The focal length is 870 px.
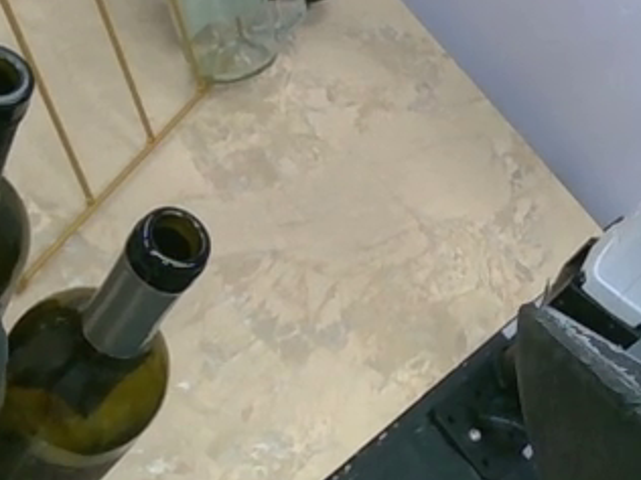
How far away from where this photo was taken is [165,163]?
0.702 metres

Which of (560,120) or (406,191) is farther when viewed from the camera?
(560,120)

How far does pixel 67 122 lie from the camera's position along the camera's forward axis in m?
0.676

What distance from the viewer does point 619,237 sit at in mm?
608

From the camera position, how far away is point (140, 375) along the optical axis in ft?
1.209

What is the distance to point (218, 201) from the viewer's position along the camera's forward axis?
0.708 m

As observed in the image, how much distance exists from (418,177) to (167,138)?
255mm

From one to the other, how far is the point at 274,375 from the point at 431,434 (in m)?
0.132

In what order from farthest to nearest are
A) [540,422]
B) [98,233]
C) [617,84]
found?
[617,84]
[98,233]
[540,422]

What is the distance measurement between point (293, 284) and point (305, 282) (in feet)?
0.041

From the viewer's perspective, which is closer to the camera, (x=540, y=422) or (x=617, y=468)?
(x=617, y=468)

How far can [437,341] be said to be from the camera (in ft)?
2.429

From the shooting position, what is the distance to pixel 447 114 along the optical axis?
91.7 centimetres

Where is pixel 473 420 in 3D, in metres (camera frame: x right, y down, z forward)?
(0.119, 0.139, 0.695)

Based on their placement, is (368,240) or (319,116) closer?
(368,240)

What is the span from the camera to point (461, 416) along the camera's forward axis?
693 millimetres

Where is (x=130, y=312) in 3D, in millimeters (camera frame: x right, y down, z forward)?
(-70, 26, 321)

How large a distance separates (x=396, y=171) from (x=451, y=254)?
95mm

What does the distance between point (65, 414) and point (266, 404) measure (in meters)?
0.282

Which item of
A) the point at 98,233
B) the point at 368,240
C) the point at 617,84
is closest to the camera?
the point at 98,233

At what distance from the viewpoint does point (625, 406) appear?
4.14 inches

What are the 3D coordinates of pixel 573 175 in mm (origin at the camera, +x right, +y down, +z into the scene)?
(279, -73, 965)

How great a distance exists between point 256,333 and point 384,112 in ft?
1.017
